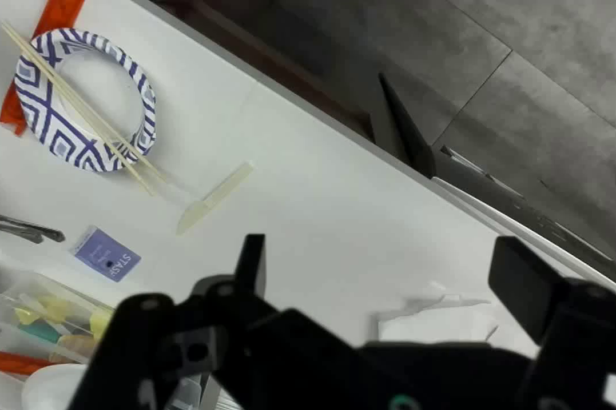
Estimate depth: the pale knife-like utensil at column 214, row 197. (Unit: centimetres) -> About 52.6 cm from the camera.
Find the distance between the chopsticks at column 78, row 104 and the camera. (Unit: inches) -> Close to 18.7 in.
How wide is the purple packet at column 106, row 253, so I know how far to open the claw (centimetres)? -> Maybe 7.9 cm.
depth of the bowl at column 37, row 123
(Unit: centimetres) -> Depth: 45.7 cm.
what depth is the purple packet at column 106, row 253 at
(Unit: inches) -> 22.8 in or so.
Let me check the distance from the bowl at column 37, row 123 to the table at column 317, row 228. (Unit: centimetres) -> Roughly 34.1 cm.
